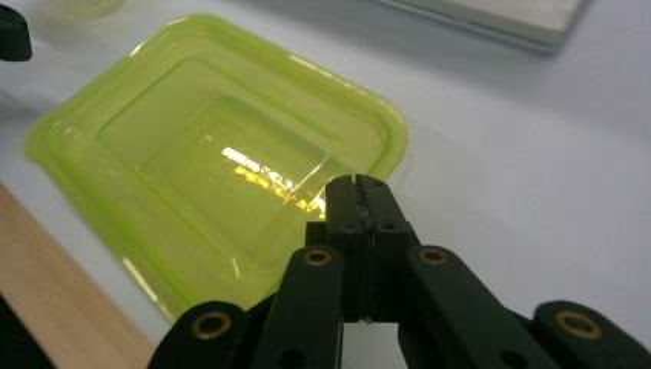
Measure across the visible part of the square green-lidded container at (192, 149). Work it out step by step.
Physical size ≈ 16.2 cm
Edges: (109, 245), (317, 66)
Size in the image = sqrt((317 - 109)^2 + (245 - 66)^2) = 274 px
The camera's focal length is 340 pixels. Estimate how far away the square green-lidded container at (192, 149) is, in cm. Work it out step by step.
Distance = focal length * physical size / size in the image = 340 * 16.2 / 274 = 20.1 cm
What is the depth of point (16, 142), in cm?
22.9
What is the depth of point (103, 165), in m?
0.207
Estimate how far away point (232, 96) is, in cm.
21.6
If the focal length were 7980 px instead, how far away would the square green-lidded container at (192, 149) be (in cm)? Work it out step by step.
Distance = focal length * physical size / size in the image = 7980 * 16.2 / 274 = 471.8 cm
